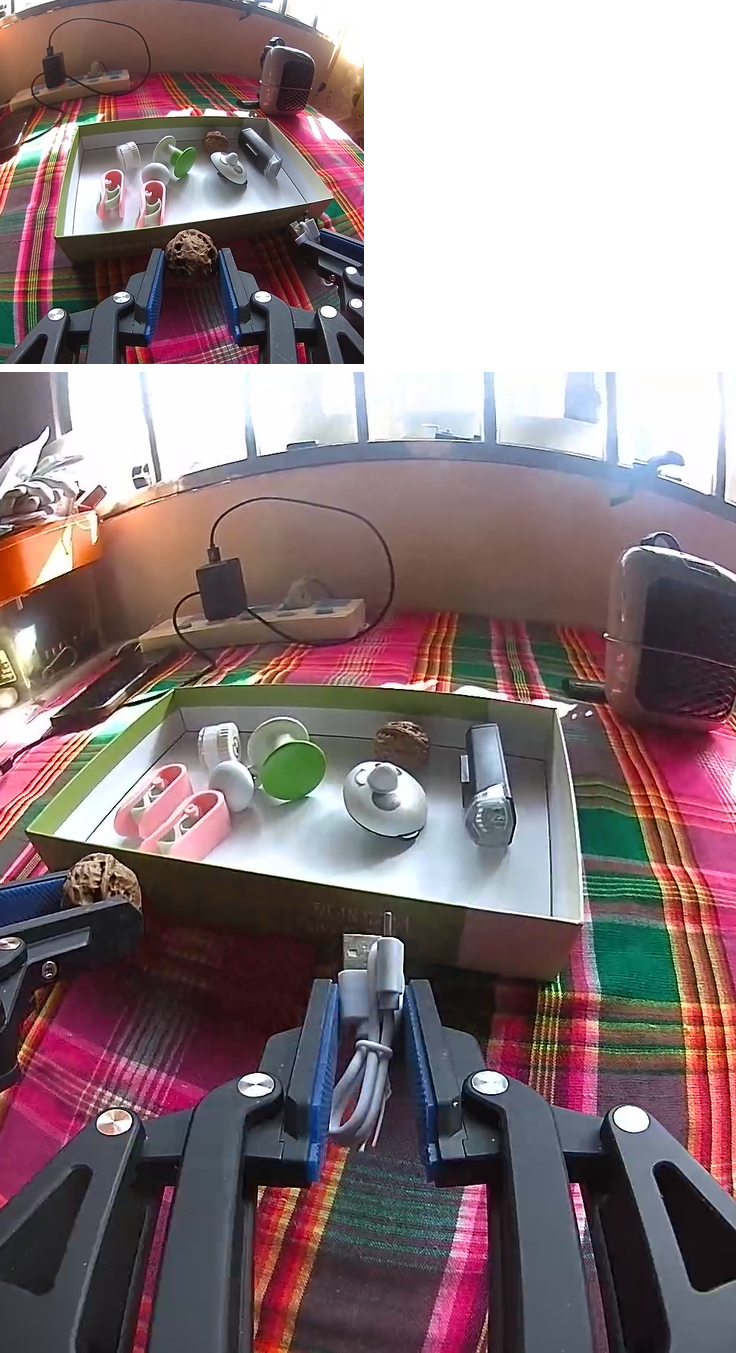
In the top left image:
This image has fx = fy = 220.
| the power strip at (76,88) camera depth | 33.6 centimetres. |
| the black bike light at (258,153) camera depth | 23.5 centimetres. |
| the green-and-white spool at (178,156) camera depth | 20.9 centimetres. |
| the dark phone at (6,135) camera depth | 23.9 centimetres. |
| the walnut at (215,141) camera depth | 24.2 centimetres. |
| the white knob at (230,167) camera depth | 21.2 centimetres. |
